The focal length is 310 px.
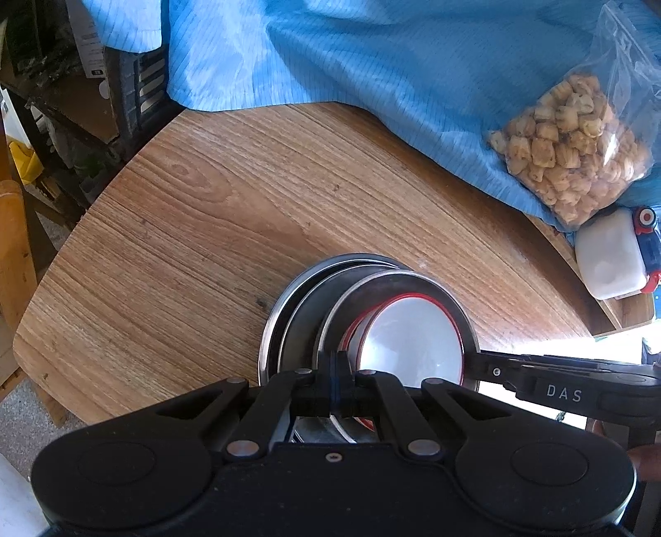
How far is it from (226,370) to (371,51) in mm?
316

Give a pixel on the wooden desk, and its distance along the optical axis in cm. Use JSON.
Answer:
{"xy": [206, 215], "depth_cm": 21.8}

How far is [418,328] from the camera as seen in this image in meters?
0.172

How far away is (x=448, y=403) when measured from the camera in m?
0.079

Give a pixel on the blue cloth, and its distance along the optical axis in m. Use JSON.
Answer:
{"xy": [371, 53], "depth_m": 0.244}

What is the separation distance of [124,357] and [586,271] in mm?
480

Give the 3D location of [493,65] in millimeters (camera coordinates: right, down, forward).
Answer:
(171, -242, 239)

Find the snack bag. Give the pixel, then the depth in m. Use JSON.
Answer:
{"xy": [570, 152], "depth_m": 0.218}

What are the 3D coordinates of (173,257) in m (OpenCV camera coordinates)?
(-0.115, -0.023, 0.201)

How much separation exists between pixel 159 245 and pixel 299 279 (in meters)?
0.106

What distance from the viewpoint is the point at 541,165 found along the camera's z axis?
0.247 m

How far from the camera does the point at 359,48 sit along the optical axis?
24.0 centimetres

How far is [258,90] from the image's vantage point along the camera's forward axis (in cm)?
25.4

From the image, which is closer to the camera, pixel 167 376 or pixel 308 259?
pixel 167 376

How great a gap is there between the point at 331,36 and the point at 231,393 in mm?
314

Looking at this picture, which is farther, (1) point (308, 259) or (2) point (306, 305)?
(1) point (308, 259)

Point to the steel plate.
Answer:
(417,286)

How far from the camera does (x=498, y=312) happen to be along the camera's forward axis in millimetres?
317

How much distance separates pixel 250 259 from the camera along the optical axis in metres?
0.224

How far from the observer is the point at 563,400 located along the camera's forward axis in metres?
0.112

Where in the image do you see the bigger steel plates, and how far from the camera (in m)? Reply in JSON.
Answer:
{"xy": [289, 302], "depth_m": 0.197}
